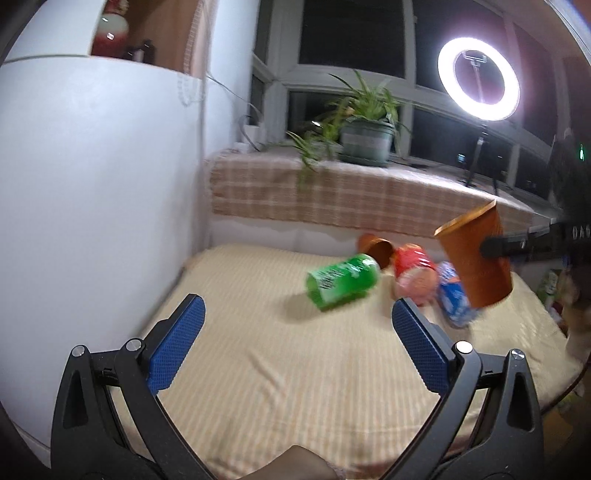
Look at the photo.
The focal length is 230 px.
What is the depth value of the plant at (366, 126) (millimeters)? 488 millimeters
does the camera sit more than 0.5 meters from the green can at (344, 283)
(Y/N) N
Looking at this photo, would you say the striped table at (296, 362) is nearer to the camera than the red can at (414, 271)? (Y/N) Y
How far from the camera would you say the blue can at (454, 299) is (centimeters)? 29.6 centimeters
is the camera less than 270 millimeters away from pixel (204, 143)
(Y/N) N
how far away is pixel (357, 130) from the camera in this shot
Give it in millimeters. 503 millimeters
